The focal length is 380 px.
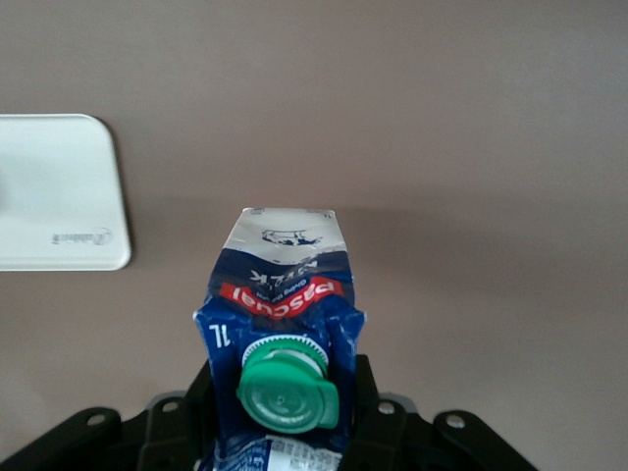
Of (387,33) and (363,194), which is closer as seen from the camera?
(387,33)

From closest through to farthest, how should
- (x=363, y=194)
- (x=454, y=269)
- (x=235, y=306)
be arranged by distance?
(x=235, y=306)
(x=363, y=194)
(x=454, y=269)

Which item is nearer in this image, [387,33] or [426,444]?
[426,444]

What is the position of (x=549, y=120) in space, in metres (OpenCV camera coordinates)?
(0.304, -0.153, 0.492)

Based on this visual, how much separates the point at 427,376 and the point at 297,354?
0.57 metres

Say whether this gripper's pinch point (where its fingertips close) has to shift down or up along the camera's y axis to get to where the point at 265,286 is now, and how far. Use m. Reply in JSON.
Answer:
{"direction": "up", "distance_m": 0.038}

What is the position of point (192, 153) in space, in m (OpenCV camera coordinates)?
(-0.166, -0.112, 0.509)

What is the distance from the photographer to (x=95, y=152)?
508 millimetres

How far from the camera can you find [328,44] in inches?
18.27

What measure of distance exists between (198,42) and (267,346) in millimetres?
453

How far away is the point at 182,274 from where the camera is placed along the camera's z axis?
570 millimetres

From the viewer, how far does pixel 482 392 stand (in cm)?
64.1

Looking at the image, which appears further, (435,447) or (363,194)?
(363,194)

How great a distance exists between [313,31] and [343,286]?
40.7cm

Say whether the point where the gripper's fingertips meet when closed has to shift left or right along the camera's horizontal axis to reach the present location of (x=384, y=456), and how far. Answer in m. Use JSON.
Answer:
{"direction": "right", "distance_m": 0.027}

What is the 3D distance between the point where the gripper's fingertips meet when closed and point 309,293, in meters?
0.04

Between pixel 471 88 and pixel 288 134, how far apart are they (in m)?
0.24

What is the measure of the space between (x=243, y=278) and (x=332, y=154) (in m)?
0.37

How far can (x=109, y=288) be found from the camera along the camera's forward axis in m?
0.58

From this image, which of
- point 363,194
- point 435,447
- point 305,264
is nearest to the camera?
point 435,447

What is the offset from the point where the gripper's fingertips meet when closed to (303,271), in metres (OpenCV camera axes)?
(0.005, -0.044, 0.007)

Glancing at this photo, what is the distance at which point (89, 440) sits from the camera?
0.325 feet

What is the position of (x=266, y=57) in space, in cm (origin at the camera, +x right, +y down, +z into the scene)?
(-6.2, -22.3, 46.9)

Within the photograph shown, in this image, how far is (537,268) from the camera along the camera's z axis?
1.845 feet

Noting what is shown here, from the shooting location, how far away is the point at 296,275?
169 millimetres

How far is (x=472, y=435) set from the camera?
10.1 centimetres

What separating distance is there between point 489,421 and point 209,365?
0.68 meters
